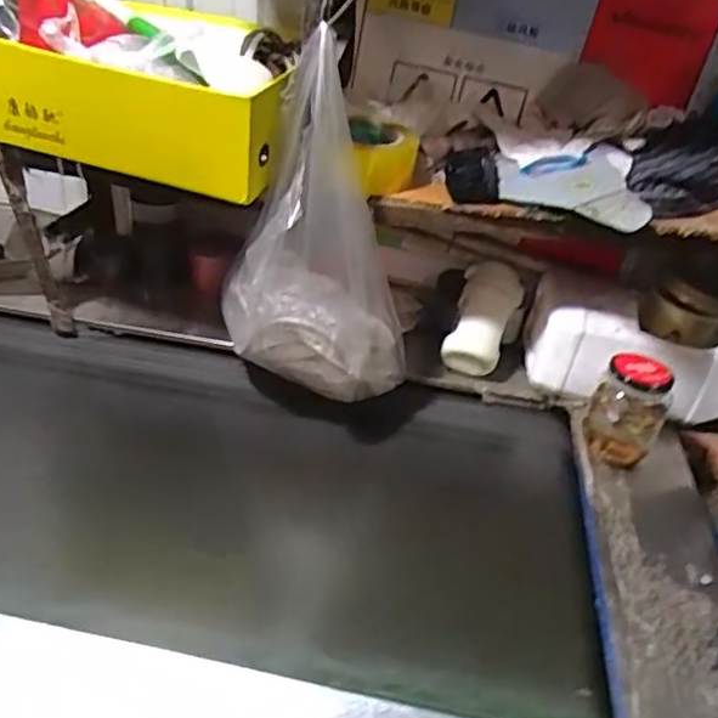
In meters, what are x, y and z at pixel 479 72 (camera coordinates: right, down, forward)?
(0.165, -0.393, 0.998)

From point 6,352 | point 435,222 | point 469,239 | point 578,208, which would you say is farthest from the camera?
point 469,239

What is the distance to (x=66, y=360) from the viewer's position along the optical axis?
3.222ft

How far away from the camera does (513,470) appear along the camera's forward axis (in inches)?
35.29

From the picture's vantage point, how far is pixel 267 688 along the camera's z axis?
22.62 inches

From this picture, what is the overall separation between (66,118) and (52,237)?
0.23 meters

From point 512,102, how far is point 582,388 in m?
0.41

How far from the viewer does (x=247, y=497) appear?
891 mm

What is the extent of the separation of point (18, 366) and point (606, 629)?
2.494 ft

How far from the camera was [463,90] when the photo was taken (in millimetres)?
1006

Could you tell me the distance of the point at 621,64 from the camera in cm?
96.8

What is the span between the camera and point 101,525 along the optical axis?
85.5 centimetres

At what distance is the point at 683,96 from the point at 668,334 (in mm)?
325

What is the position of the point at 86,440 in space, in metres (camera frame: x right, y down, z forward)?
(-0.330, 0.098, 0.891)

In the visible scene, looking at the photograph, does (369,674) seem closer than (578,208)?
Yes

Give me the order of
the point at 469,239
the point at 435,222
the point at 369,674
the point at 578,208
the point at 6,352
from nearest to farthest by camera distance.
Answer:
the point at 369,674, the point at 578,208, the point at 435,222, the point at 6,352, the point at 469,239

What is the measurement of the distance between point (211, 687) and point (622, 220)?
584 mm

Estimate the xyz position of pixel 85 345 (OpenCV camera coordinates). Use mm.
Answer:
(-374, -18, 1001)

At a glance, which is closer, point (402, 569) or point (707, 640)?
point (707, 640)

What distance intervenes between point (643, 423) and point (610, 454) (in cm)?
6.2

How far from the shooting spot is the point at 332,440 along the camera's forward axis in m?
0.91

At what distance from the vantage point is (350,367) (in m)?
0.82

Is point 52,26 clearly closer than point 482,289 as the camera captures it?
Yes
